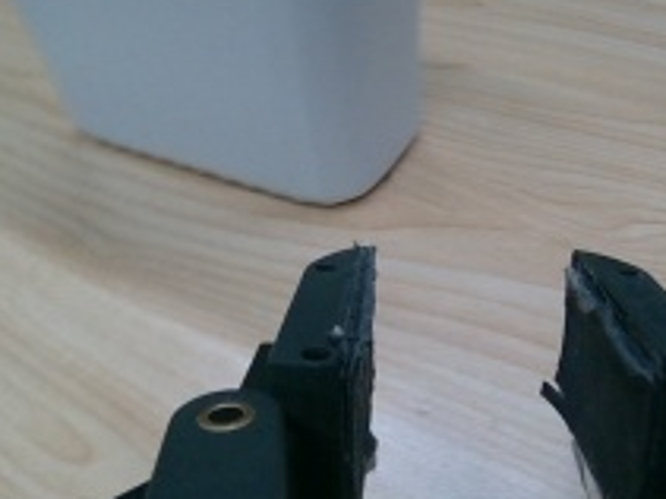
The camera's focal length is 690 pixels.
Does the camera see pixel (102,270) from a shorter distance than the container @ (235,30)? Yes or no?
no

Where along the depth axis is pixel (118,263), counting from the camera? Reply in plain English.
9.6 inches from the camera.

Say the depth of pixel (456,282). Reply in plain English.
8.6 inches, roughly.

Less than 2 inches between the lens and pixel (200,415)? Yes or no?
no

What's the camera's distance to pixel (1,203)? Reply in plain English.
Roughly 10.9 inches from the viewpoint.

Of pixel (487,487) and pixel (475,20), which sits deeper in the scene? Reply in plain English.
Pixel (475,20) sits farther back.

